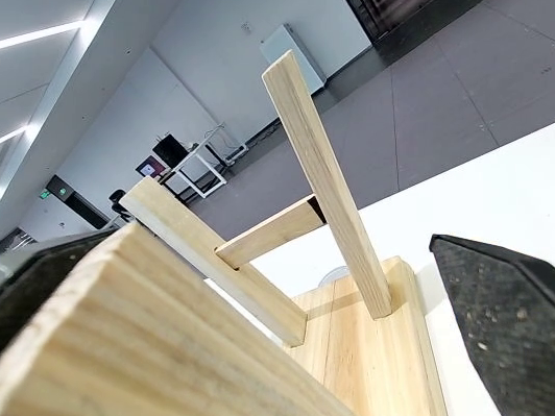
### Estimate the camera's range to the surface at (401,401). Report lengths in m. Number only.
0.22

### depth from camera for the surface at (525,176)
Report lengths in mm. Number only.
302

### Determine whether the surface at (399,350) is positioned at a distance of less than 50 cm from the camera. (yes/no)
Yes

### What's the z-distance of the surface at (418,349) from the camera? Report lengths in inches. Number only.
9

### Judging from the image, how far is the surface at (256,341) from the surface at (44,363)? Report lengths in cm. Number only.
5

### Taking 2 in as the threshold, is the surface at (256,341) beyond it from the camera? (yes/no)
Yes

